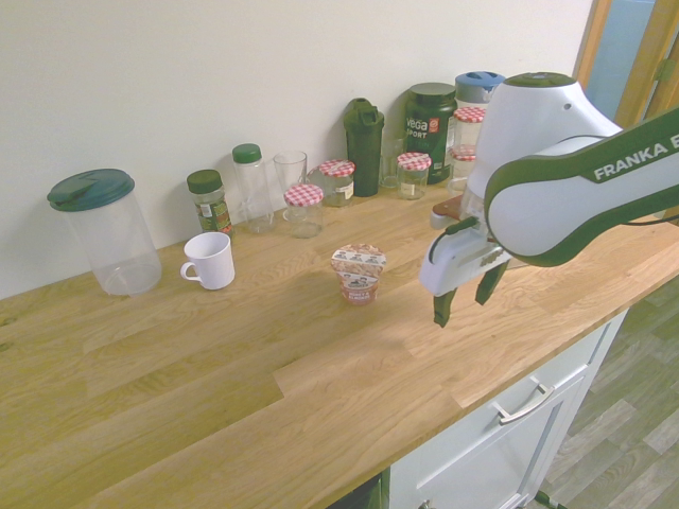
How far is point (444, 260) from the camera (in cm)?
49.5
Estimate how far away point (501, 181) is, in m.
0.370
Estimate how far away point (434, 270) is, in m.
0.510
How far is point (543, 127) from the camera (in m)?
0.412
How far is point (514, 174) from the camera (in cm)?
35.8
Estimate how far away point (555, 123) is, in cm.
40.8
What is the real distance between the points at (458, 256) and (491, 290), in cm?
16.9
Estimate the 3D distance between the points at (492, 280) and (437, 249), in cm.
17.6
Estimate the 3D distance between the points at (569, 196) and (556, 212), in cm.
1.5
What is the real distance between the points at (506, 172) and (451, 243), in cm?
14.1
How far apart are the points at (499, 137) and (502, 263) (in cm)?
22.6
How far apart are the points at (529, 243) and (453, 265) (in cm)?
15.6
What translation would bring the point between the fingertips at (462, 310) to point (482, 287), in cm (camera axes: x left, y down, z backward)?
-3.2, -3.4, -0.4
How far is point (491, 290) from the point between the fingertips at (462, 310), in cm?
5.4
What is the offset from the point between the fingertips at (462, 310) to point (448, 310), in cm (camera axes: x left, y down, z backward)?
3.5, -0.7, 5.3
